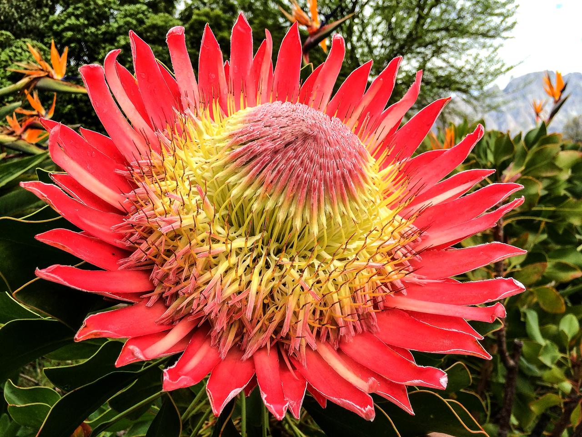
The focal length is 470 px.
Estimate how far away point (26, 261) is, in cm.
19.0
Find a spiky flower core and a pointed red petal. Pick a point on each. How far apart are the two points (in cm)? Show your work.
Spiky flower core: pixel (269, 228), depth ≈ 20.6 cm
Pointed red petal: pixel (464, 291), depth ≈ 20.5 cm
Difference in the image plane ≈ 8.9 cm
Depth difference = 20.6 - 20.5 = 0.1 cm
Total distance = sqrt(difference in the image plane^2 + depth difference^2) = sqrt(8.9^2 + 0.1^2) = 8.9 cm
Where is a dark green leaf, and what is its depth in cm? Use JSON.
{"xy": [85, 368], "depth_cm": 21.2}
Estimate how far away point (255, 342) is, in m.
0.18
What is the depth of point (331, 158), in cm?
21.5
